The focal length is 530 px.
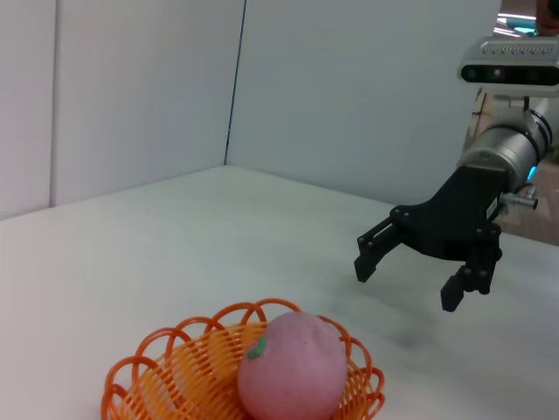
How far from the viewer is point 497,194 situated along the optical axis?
0.44 meters

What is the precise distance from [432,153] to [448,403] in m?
0.59

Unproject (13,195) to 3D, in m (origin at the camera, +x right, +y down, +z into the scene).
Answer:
(-0.292, -0.019, 0.603)

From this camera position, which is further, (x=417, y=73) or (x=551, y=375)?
(x=417, y=73)

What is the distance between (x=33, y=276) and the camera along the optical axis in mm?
488

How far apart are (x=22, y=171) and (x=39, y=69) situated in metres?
0.12

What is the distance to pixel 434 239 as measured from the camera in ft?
1.38

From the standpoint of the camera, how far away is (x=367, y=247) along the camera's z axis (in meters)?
0.46

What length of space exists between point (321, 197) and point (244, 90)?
0.27 metres

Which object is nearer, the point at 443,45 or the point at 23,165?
the point at 23,165

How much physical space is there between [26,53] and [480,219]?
1.584 ft

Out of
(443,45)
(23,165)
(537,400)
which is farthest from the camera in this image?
(443,45)

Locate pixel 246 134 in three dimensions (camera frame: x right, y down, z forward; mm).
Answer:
(-53, -153, 1041)

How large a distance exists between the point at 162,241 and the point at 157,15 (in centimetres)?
34.0

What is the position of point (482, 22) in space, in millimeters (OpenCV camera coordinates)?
(328, -298, 844)

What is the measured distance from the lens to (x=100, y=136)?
2.319ft

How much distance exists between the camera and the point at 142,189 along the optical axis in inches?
31.67

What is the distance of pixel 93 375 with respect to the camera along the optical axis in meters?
0.37

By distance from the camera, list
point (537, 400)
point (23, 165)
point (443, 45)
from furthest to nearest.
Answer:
point (443, 45) → point (23, 165) → point (537, 400)

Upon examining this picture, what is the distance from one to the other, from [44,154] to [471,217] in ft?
1.57

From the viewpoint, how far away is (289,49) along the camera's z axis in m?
0.97

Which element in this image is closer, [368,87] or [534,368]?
[534,368]

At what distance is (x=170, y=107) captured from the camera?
839 millimetres
